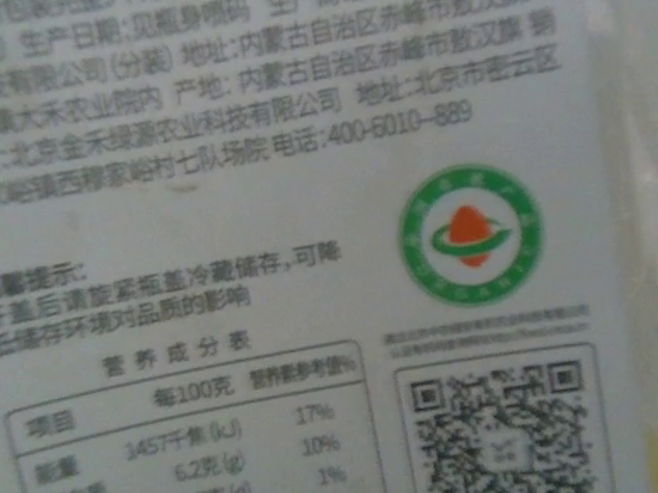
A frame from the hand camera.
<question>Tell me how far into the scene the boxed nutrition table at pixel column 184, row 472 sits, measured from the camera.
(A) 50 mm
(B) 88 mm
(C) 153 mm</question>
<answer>A</answer>
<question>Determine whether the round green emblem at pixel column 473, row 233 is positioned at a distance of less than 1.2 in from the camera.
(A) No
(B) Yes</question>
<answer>A</answer>
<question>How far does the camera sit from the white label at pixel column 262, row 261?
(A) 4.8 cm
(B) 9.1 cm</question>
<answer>A</answer>
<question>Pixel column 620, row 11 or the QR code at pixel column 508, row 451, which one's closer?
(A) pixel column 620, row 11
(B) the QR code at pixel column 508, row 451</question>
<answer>B</answer>
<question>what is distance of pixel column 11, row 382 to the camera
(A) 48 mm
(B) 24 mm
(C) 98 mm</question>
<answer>A</answer>
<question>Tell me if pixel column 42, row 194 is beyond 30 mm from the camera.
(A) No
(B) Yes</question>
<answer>B</answer>
